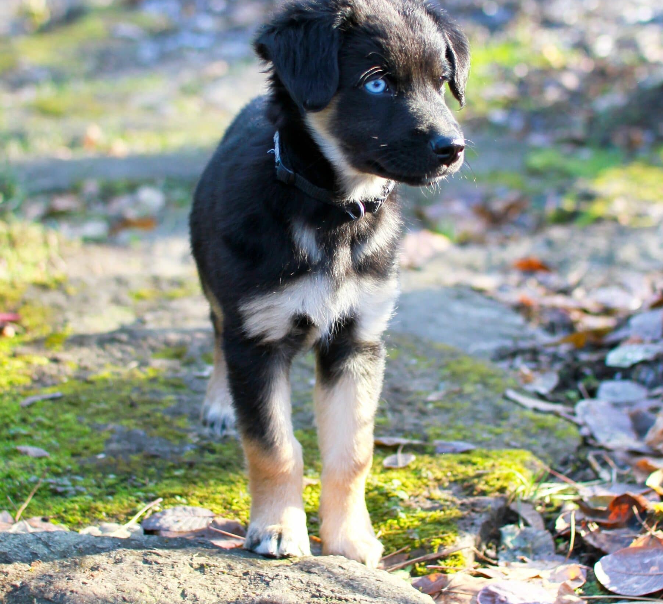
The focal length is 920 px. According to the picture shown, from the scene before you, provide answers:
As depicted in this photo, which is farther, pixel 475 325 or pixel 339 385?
pixel 475 325

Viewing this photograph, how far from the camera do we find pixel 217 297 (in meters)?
2.90

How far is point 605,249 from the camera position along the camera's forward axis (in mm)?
5121

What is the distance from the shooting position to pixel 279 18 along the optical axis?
2.82 m

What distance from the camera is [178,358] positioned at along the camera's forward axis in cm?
398

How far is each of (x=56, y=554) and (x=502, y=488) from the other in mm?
1476

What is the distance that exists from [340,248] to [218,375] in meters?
0.99

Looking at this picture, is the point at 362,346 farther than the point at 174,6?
No

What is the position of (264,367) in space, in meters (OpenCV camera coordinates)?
(-0.20, 0.20, 2.74)

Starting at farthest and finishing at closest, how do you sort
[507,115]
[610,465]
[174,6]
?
[174,6]
[507,115]
[610,465]

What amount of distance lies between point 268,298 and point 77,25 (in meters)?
8.84

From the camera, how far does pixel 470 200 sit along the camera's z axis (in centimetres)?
610

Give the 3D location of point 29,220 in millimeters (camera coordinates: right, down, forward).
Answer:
(-1793, -485, 5398)

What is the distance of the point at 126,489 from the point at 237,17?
28.9 ft

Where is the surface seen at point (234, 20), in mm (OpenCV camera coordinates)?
(-1148, -3325, 10760)

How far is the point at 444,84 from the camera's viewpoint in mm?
3061

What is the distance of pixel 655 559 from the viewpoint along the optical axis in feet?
8.83

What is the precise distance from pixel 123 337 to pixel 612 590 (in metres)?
2.31

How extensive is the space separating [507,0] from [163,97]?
422 cm

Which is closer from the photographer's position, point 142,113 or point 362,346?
point 362,346

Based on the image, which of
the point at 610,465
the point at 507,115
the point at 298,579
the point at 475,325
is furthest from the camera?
the point at 507,115

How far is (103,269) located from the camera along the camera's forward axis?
15.9 feet

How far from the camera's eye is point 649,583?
262cm
